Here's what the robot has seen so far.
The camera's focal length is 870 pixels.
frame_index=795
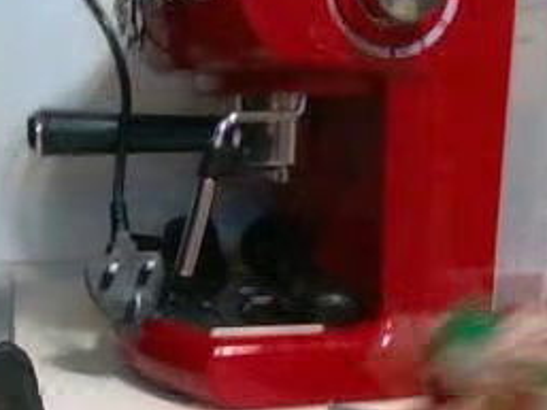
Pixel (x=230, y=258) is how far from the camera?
61.9 centimeters
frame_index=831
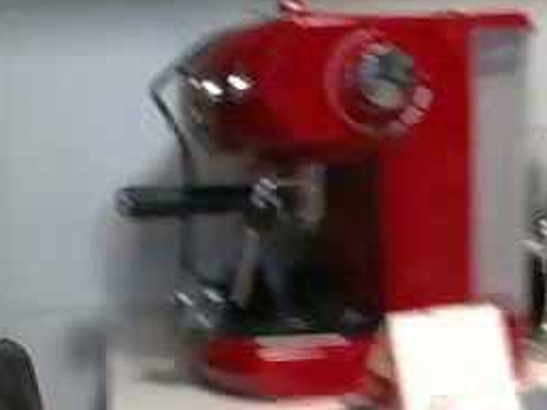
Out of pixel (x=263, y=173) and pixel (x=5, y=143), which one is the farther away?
pixel (x=5, y=143)
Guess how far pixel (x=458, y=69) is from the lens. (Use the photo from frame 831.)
62.5 centimeters
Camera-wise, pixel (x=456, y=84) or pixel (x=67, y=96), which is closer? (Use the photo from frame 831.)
pixel (x=456, y=84)
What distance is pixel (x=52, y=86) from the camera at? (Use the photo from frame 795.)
62.3 centimeters
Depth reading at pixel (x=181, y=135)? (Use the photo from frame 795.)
51.8 centimeters
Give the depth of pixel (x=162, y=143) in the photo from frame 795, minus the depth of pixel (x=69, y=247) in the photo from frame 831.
-27.7 centimeters
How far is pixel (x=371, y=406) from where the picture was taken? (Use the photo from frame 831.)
56.9 centimeters
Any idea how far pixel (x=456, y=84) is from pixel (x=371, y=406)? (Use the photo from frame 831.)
23.6 centimeters
